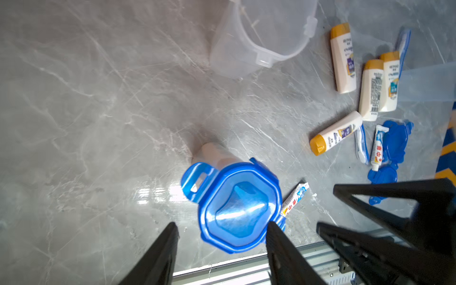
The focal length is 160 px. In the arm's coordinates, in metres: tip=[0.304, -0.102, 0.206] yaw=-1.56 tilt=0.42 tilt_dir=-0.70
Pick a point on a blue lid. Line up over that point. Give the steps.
Blue lid: pixel (238, 196)
Spot straight below the gripper: (208, 193)
Gap right in the picture ≈ 0.028 m
Gap up in the picture ≈ -0.006 m
Picture right, in the arm's axes = (cos(yaw), sin(yaw)) = (cos(-1.56), sin(-1.56)) = (0.011, -1.000)
Picture up, in the arm's axes = (-sin(yaw), cos(yaw)) = (1.000, 0.011)
Move = gap right * picture right + gap up * picture up = 0.028 * (0.011, -1.000) + (-0.006) * (1.000, 0.011) = (-0.006, -0.028) m
New position = tip + move = (0.304, -0.102) + (-0.006, -0.028) = (0.298, -0.130) m
Length of the move = sqrt((-0.006)^2 + (-0.028)^2) = 0.029 m
Already lined up (within 0.02 m)? 0.029 >= 0.02, so no
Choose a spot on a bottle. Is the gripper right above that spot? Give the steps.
Bottle: pixel (341, 36)
Spot straight below the gripper: (208, 193)
Gap right in the picture ≈ 0.277 m
Gap up in the picture ≈ 0.196 m
Picture right, in the arm's axes = (cos(yaw), sin(yaw)) = (cos(-1.56), sin(-1.56)) = (0.011, -1.000)
Picture up, in the arm's axes = (-sin(yaw), cos(yaw)) = (1.000, 0.011)
Move = gap right * picture right + gap up * picture up = 0.277 * (0.011, -1.000) + 0.196 * (1.000, 0.011) = (0.199, -0.275) m
New position = tip + move = (0.304, -0.102) + (0.199, -0.275) = (0.503, -0.377) m
Length of the move = sqrt(0.199^2 + (-0.275)^2) = 0.339 m
Lined up (within 0.02 m)? 0.339 >= 0.02, so no
